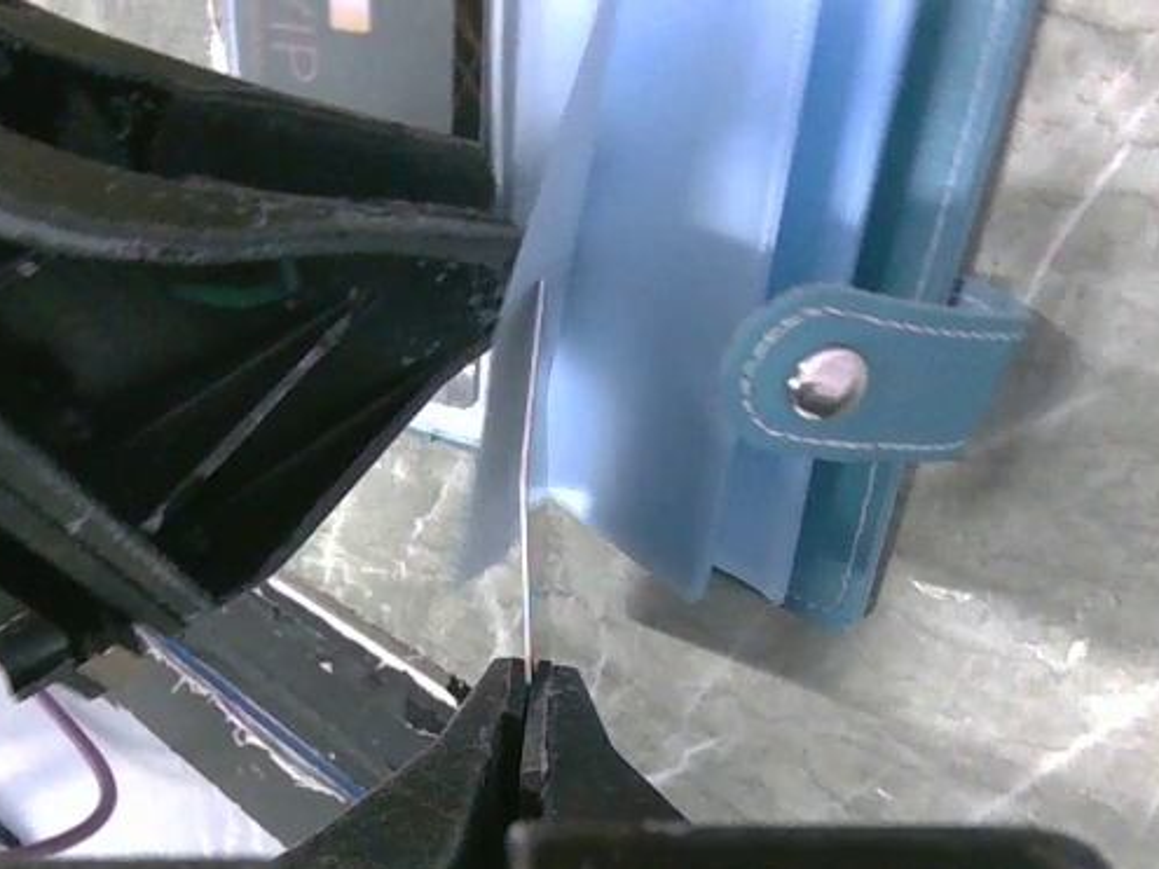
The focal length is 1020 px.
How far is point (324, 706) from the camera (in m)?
0.314
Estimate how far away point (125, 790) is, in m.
0.472
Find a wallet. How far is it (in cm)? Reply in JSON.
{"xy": [755, 350], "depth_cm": 12.3}
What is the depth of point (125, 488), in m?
0.136
